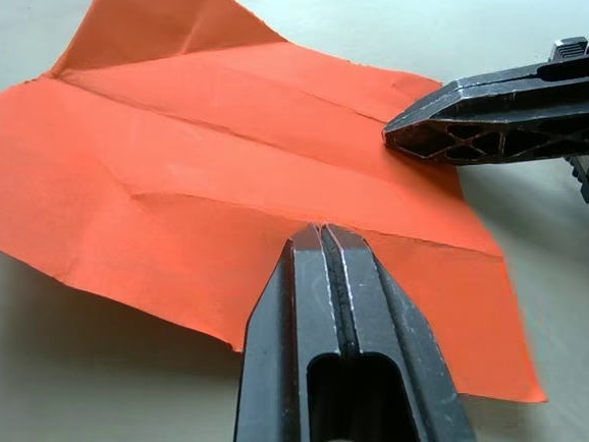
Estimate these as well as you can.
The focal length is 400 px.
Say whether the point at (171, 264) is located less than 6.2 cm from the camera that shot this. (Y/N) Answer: N.
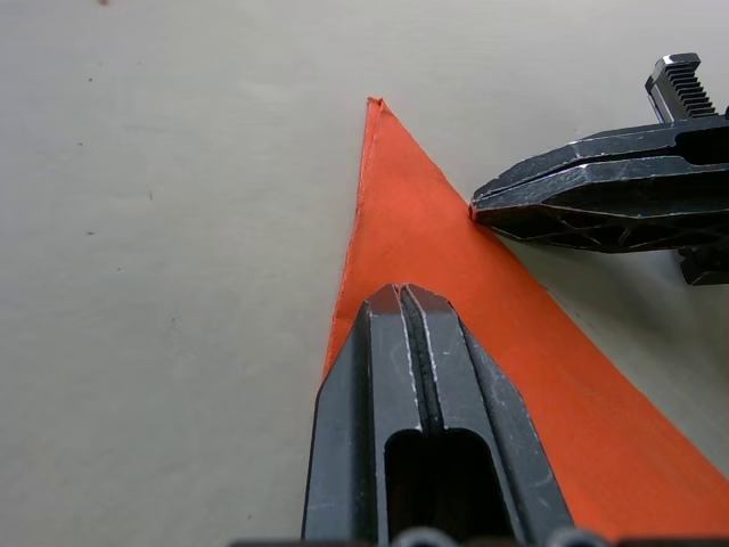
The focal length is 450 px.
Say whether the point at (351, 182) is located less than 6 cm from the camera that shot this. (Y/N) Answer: N.
